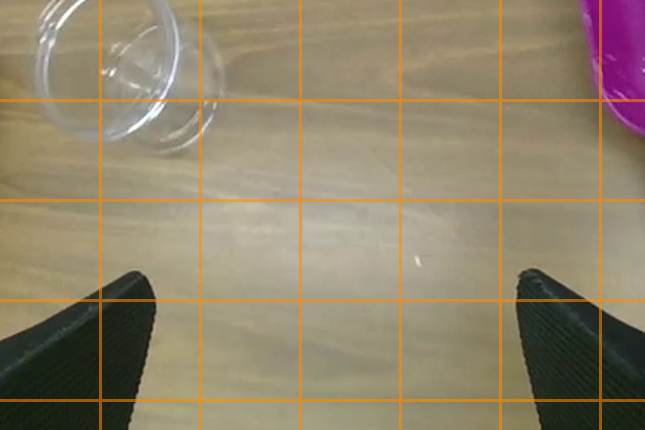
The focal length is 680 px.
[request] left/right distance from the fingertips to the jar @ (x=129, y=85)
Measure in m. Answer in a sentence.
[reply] Relative to the jaws, the side-to-side position of the jar @ (x=129, y=85) is 0.128m left.
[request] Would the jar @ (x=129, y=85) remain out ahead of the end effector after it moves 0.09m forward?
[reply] yep
